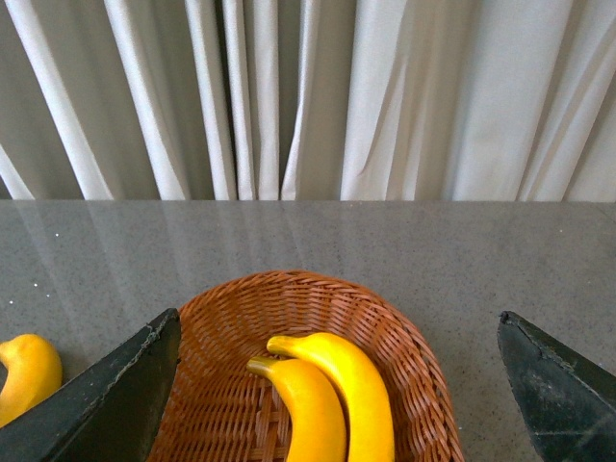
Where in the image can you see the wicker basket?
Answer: (409, 351)
